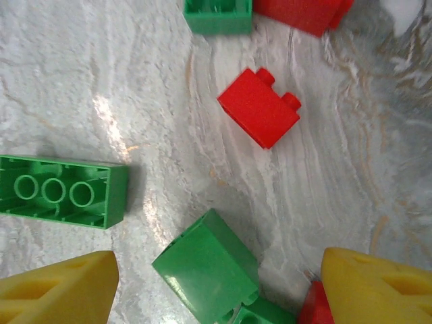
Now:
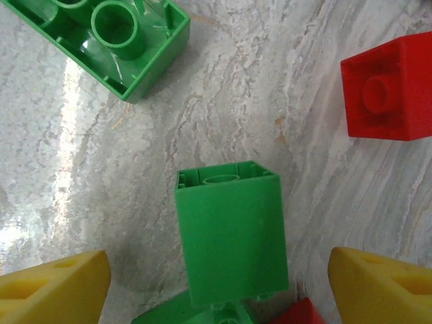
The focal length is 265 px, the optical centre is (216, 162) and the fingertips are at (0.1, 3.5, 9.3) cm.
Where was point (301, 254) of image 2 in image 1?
[290, 249]
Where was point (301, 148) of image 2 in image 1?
[237, 179]
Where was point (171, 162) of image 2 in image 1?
[165, 238]
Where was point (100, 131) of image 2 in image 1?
[118, 245]
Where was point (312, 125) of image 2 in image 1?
[234, 160]
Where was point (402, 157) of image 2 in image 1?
[317, 136]
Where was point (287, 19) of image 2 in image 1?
[175, 112]
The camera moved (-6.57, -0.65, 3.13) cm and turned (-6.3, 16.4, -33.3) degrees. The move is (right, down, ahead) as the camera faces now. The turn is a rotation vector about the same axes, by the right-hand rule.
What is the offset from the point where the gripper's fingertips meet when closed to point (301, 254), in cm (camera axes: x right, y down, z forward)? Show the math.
In image 1: (290, 249)
Lens distortion: small
Corrected for the turn = (290, 249) rotated by (6.3, -16.4, 33.3) degrees = (167, 222)
Shift in x = 167 − 301 = -134 px
Pixels from centre = 167 − 216 = -49 px
Depth = (focal length × move right − pixels from centre × move ahead) ÷ shift = (265 × (-6.57) − (-49) × 3.13) ÷ (-134) = (-1741.05 − (-153.37)) ÷ (-134) = -1587.68 ÷ (-134) = 11.8 cm
Right of the camera = (x − centre x) × depth ÷ focal length = (301 − 216) × 11.8 ÷ 265 = 3.8 cm
Down from the camera = (y − centre y) × depth ÷ focal length = (254 − 162) × 11.8 ÷ 265 = 4.1 cm
From the fingertips = (right, down, depth) − fingertips = (3.8, 4.1, 11.8) − (0.1, 3.5, 9.3) = (3.7, 0.6, 2.5) cm
Between the fingers? no
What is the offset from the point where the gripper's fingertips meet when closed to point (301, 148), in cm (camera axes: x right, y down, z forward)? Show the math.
In image 1: (237, 179)
Lens distortion: small
Corrected for the turn = (237, 179) rotated by (6.3, -16.4, 33.3) degrees = (160, 138)
Shift in x = 160 − 301 = -141 px
Pixels from centre = 160 − 216 = -56 px
Depth = (focal length × move right − pixels from centre × move ahead) ÷ shift = (265 × (-6.57) − (-56) × 3.13) ÷ (-141) = (-1741.05 − (-175.28)) ÷ (-141) = -1565.77 ÷ (-141) = 11.1 cm
Right of the camera = (x − centre x) × depth ÷ focal length = (301 − 216) × 11.1 ÷ 265 = 3.6 cm
Down from the camera = (y − centre y) × depth ÷ focal length = (148 − 162) × 11.1 ÷ 265 = -0.6 cm
From the fingertips = (right, down, depth) − fingertips = (3.6, -0.6, 11.1) − (0.1, 3.5, 9.3) = (3.5, -4.1, 1.8) cm
Between the fingers? no
